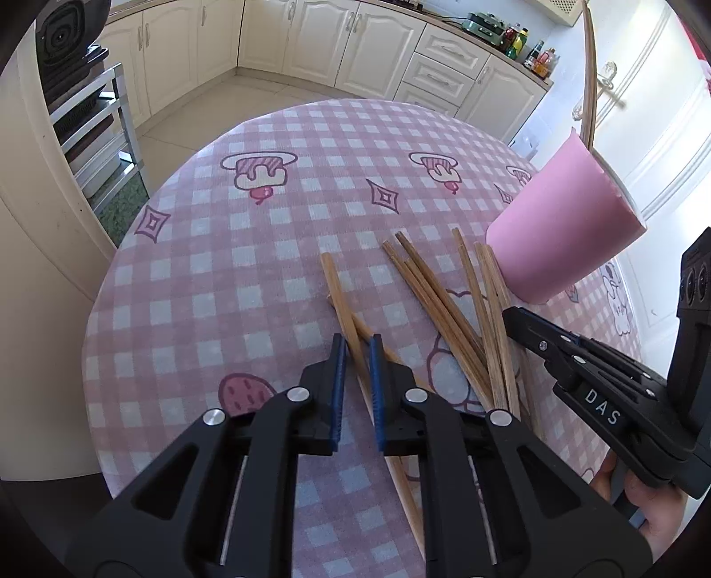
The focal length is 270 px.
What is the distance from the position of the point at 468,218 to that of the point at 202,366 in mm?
202

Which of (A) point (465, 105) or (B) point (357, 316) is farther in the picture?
(A) point (465, 105)

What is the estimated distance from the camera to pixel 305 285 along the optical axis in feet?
0.450

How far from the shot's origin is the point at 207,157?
0.161 meters

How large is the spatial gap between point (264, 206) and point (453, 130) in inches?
9.56

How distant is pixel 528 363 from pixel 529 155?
1078 millimetres

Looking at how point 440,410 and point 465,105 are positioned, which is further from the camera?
point 465,105

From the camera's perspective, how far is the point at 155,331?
102mm

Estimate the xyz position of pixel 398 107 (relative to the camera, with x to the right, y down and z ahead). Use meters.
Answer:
(0.046, -0.186, 0.265)

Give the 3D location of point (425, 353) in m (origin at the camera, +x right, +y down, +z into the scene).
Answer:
(0.035, 0.042, 0.137)

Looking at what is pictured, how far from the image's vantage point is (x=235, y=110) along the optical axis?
1.272 meters

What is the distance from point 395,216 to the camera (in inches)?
6.99

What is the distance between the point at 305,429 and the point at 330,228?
0.115 metres

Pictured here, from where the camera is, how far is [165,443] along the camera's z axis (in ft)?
0.262

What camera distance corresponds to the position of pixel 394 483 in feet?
0.324

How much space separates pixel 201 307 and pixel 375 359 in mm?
85

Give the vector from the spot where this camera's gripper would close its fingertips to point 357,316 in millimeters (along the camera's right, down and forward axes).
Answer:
(0, -14, 6)

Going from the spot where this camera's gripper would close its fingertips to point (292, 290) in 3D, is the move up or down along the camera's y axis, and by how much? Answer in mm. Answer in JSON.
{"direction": "up", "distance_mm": 27}

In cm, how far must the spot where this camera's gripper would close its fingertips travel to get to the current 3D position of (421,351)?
3.5

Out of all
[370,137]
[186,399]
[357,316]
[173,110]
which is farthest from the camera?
[173,110]

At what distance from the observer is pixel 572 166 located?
0.112m

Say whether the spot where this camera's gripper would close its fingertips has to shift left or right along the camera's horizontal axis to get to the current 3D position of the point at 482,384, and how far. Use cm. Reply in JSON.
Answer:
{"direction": "right", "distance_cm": 6.8}

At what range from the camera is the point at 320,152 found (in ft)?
0.624

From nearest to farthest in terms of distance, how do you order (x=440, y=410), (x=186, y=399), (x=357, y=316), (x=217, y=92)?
(x=440, y=410) → (x=186, y=399) → (x=357, y=316) → (x=217, y=92)

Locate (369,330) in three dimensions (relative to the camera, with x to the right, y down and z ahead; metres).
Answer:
(0.006, 0.027, 0.132)

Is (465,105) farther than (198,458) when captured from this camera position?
Yes

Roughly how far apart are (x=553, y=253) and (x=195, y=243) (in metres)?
0.211
